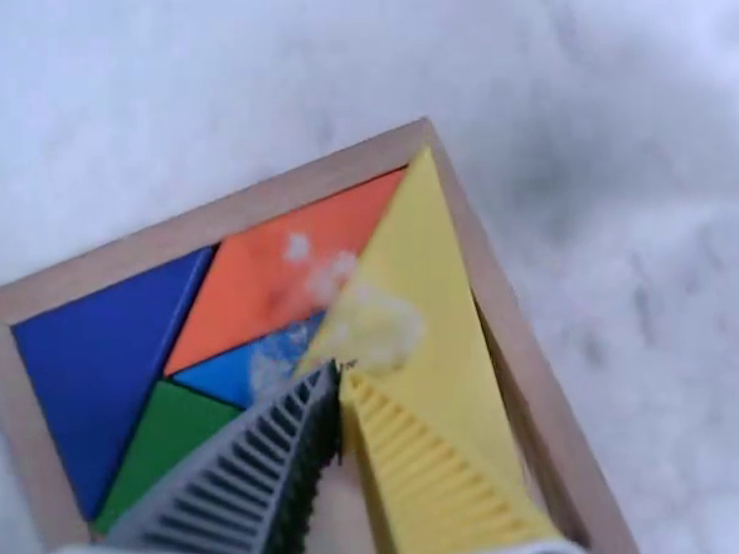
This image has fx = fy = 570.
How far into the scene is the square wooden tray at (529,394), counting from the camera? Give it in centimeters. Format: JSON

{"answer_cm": 14.4}

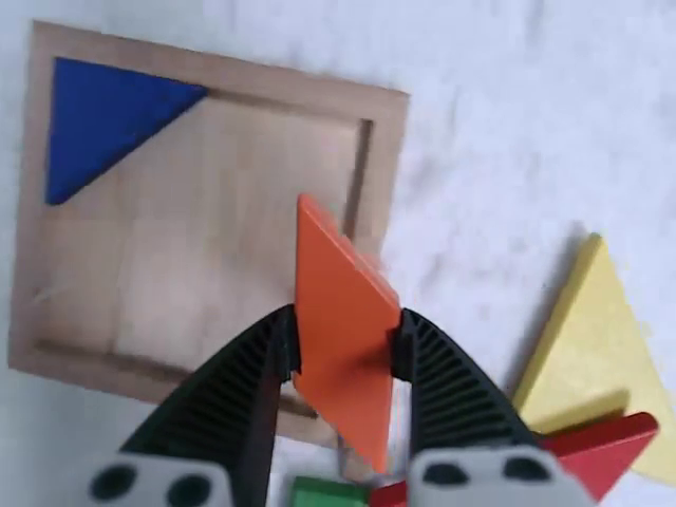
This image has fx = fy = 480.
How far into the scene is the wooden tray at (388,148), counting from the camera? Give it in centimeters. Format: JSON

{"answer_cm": 16.3}

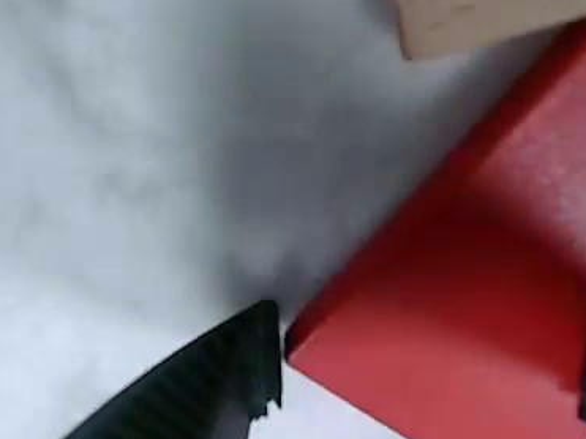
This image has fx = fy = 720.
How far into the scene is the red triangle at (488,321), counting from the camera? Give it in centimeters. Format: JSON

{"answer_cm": 12.7}

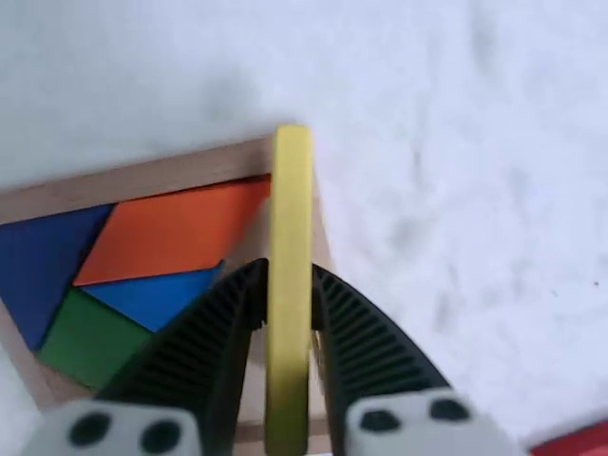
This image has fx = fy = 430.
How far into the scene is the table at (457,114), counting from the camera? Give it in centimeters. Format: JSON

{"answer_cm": 12.9}

